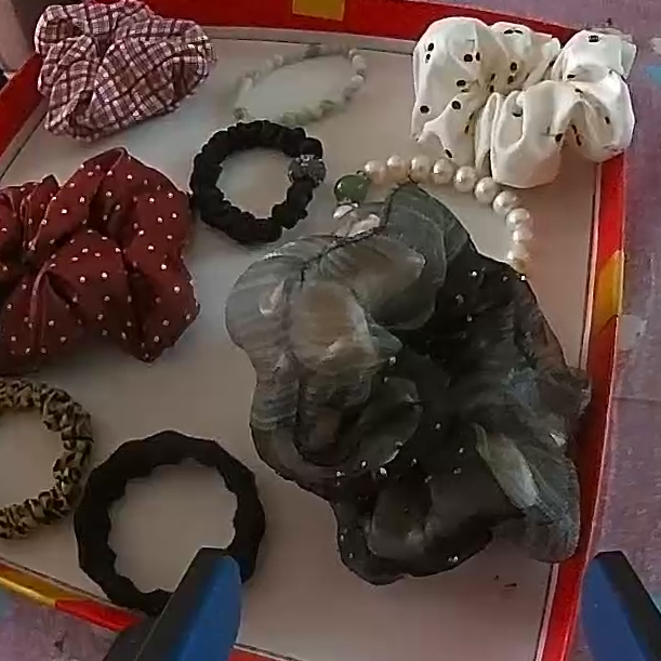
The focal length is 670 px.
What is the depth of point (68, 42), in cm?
23.7
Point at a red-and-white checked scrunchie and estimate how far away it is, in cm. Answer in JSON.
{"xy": [119, 64], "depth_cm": 23.5}
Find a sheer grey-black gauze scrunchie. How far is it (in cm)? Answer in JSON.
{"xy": [411, 388], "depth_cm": 15.7}
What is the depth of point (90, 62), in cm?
23.8
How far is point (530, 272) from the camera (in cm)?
22.3
